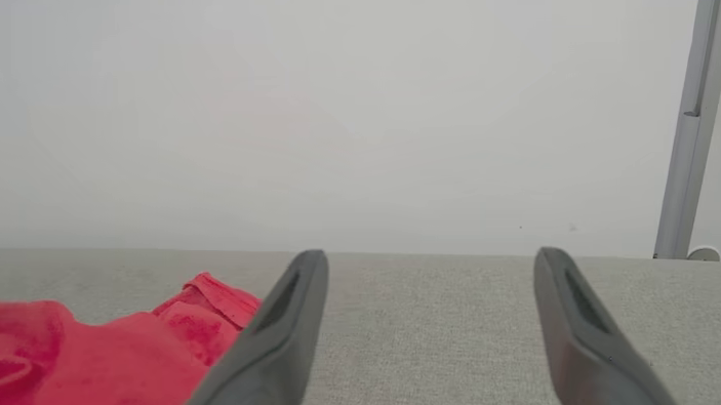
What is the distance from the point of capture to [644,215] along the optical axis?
607 mm

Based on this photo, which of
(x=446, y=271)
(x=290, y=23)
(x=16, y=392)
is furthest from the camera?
(x=290, y=23)

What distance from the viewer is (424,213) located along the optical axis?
0.647 meters

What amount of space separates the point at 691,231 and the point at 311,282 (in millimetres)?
701

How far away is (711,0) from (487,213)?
352 millimetres

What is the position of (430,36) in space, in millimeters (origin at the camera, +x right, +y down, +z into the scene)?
(78, -187, 561)

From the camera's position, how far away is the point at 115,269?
52.0cm

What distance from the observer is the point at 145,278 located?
1.632 ft

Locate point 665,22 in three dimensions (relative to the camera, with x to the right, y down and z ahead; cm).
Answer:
(33.4, -19.8, 51.6)

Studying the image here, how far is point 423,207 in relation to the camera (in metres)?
0.645

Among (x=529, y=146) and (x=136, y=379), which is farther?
(x=529, y=146)

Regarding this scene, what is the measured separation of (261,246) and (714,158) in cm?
60.1

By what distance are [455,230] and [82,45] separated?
0.499 meters

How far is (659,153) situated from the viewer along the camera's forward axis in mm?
574

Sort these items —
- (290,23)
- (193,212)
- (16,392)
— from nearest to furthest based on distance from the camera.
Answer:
(16,392) → (290,23) → (193,212)

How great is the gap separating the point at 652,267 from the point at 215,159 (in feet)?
1.669

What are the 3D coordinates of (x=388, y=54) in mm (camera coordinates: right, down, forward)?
(32, -169, 576)

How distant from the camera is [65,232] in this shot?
73.1 centimetres

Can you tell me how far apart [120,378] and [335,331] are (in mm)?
164

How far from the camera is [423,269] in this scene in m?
0.470

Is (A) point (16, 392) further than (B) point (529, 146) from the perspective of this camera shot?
No

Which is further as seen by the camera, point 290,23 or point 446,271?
point 290,23

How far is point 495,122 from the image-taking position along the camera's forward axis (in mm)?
588
